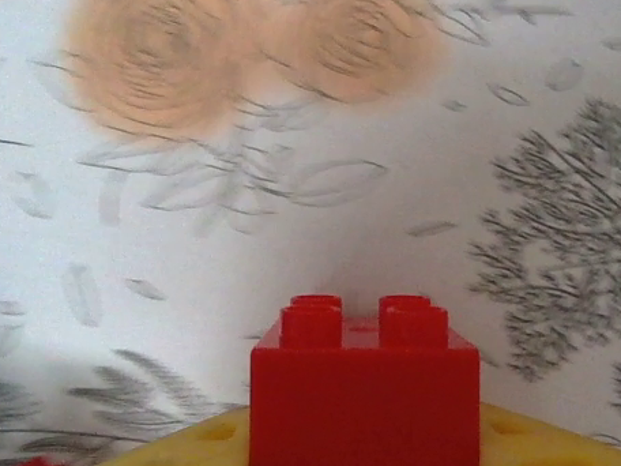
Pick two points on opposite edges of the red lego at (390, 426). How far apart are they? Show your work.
Physical span ≈ 3.1 cm
Opposite edges: (251, 426), (478, 426)
Span in the image = 478 − 251 = 227 px
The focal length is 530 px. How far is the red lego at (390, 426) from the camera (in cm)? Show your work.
Depth = focal length × physical span ÷ span in the image = 530 × 3.1 ÷ 227 = 7.2 cm
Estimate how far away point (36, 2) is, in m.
0.12
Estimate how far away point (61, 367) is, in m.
0.11
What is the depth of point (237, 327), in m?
0.11
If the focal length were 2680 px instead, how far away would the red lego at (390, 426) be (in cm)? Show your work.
Depth = focal length × physical span ÷ span in the image = 2680 × 3.1 ÷ 227 = 36.6 cm
